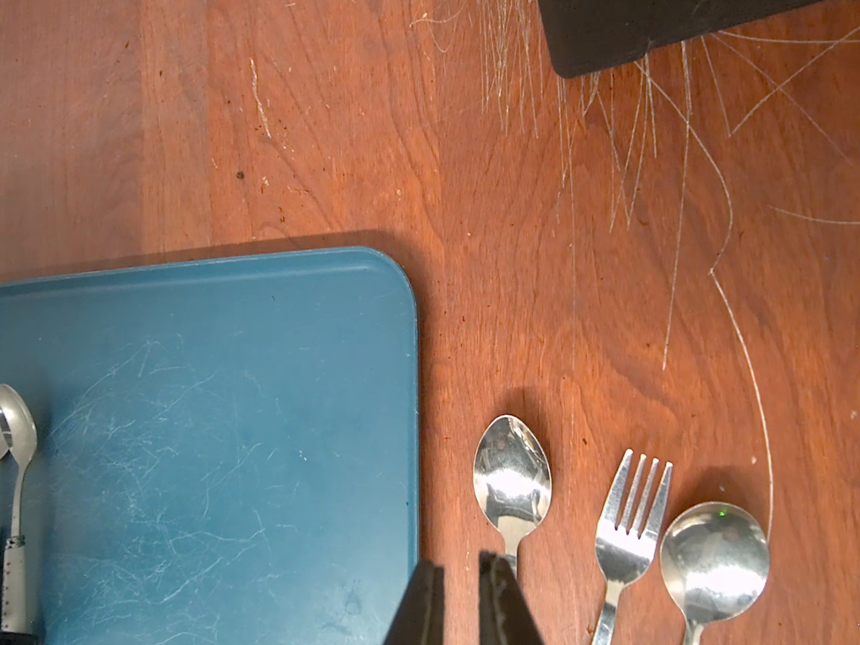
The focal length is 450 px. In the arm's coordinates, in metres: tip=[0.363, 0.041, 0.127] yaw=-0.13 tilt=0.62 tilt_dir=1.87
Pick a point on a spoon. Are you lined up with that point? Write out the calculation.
Spoon: pixel (510, 464)
Spot straight below the gripper: (538, 484)
Gap right in the image ≈ -0.012 m
Gap up in the image ≈ 0.007 m
Image right, in the arm's axes = (cos(yaw), sin(yaw)) = (cos(-0.13), sin(-0.13)) = (0.992, -0.130)
Image up, in the arm's axes = (-sin(yaw), cos(yaw)) = (0.130, 0.992)
Move = gap right × image right + gap up × image up = -0.012 × (0.992, -0.130) + 0.007 × (0.130, 0.992) = (-0.011, 0.009) m
New position = tip + move = (0.363, 0.041) + (-0.011, 0.009) = (0.352, 0.050) m
Length of the move = √((-0.011)² + 0.009²) = 0.014 m
Lined up (within 0.02 m)? 0.014 < 0.02, so yes
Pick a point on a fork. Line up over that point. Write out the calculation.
Fork: pixel (627, 540)
Spot straight below the gripper: (538, 484)
Gap right in the image ≈ 0.036 m
Gap up in the image ≈ -0.020 m
Image right, in the arm's axes = (cos(yaw), sin(yaw)) = (cos(-0.13), sin(-0.13)) = (0.992, -0.130)
Image up, in the arm's axes = (-sin(yaw), cos(yaw)) = (0.130, 0.992)
Move = gap right × image right + gap up × image up = 0.036 × (0.992, -0.130) + (-0.020) × (0.130, 0.992) = (0.033, -0.025) m
New position = tip + move = (0.363, 0.041) + (0.033, -0.025) = (0.396, 0.016) m
Length of the move = √(0.033² + (-0.025)²) = 0.041 m
Lined up already (within 0.02 m)? 0.041 ≥ 0.02, so no
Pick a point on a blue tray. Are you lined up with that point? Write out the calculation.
Blue tray: pixel (216, 383)
Spot straight below the gripper: (538, 484)
Gap right in the image ≈ -0.187 m
Gap up in the image ≈ 0.038 m
Image right, in the arm's axes = (cos(yaw), sin(yaw)) = (cos(-0.13), sin(-0.13)) = (0.992, -0.130)
Image up, in the arm's axes = (-sin(yaw), cos(yaw)) = (0.130, 0.992)
Move = gap right × image right + gap up × image up = -0.187 × (0.992, -0.130) + 0.038 × (0.130, 0.992) = (-0.181, 0.062) m
New position = tip + move = (0.363, 0.041) + (-0.181, 0.062) = (0.182, 0.103) m
Length of the move = √((-0.181)² + 0.062²) = 0.191 m
Lined up (within 0.02 m)? 0.191 ≥ 0.02, so no
